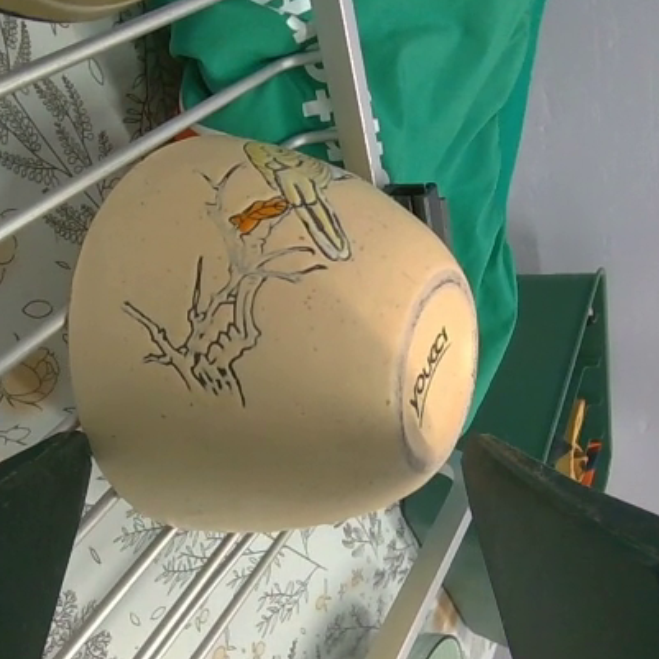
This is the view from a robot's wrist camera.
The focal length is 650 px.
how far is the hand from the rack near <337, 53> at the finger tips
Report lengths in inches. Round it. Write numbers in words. four inches
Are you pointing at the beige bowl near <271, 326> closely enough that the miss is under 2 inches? yes
